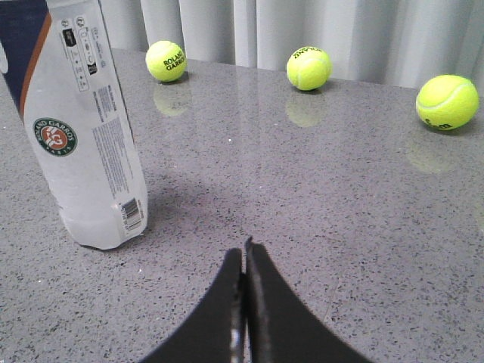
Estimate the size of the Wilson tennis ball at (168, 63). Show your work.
True size ≈ 6.7 cm
Endpoints: (151, 46), (180, 75)
Apparent size = √((180 − 151)² + (75 − 46)²) = 41 px
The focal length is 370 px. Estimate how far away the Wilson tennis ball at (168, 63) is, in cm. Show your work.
Distance from the camera = focal length × true size ÷ apparent size = 370 × 6.7 ÷ 41 = 60.5 cm
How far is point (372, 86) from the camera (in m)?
0.613
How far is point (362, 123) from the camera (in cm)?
50.5
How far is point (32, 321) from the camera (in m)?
0.271
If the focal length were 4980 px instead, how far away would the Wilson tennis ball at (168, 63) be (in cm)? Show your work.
Distance from the camera = focal length × true size ÷ apparent size = 4980 × 6.7 ÷ 41 = 813.8 cm
